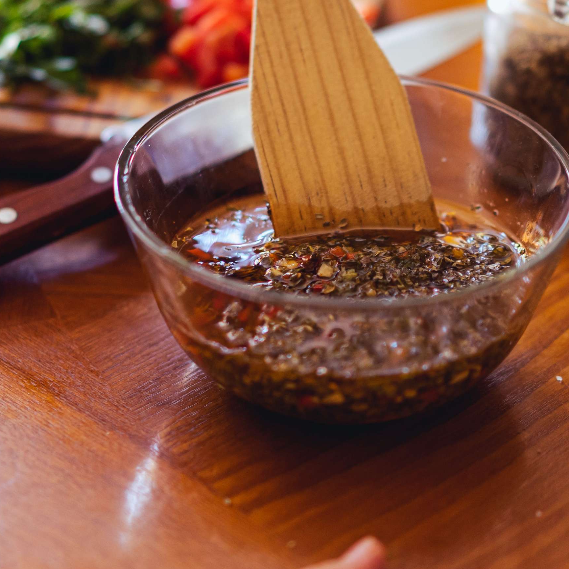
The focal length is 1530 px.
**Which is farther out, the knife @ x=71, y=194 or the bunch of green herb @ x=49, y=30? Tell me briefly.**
The bunch of green herb lies farther out.

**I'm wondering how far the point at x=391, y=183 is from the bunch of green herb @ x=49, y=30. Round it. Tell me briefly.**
Approximately 21 centimetres.

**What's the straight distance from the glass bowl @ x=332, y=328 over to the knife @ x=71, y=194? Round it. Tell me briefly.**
The distance is about 14 centimetres.

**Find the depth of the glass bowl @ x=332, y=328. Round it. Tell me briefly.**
The glass bowl @ x=332, y=328 sits about 42 centimetres away.

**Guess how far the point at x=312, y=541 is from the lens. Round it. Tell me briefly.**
42 centimetres, roughly.

